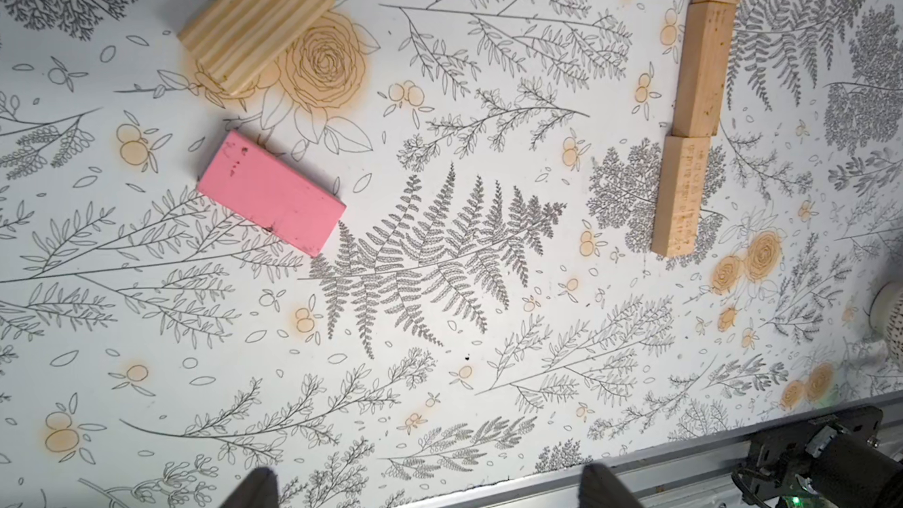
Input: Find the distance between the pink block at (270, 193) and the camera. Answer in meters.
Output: 0.205 metres.
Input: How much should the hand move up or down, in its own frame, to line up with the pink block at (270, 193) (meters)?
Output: Up: 0.008 metres.
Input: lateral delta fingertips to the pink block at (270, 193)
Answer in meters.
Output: Left: 0.068 metres.
